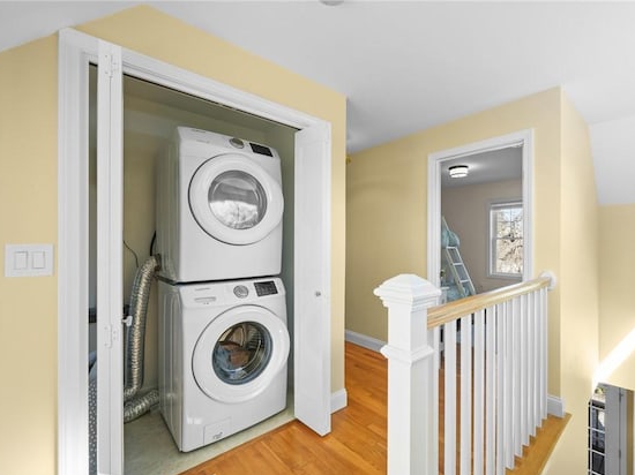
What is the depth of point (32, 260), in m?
1.063
